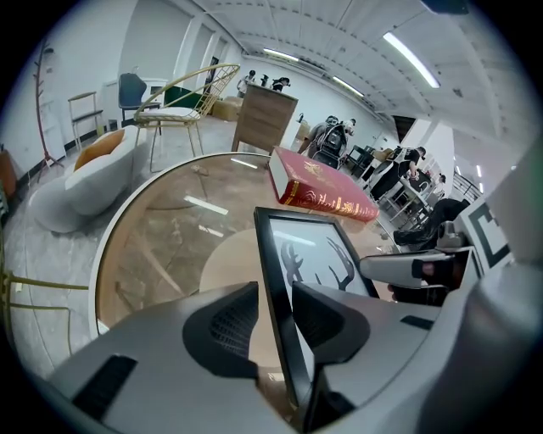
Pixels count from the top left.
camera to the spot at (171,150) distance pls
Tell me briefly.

Depth: 40.4 in.

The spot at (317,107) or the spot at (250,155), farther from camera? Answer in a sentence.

The spot at (317,107) sits farther back.

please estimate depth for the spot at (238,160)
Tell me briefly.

Approximately 11.8 in.

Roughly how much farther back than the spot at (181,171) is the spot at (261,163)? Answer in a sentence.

My estimate is 5.3 in.

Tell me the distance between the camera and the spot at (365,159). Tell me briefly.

Depth: 124.8 in.

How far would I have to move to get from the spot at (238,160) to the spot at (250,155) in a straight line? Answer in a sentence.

The distance is about 1.6 in.

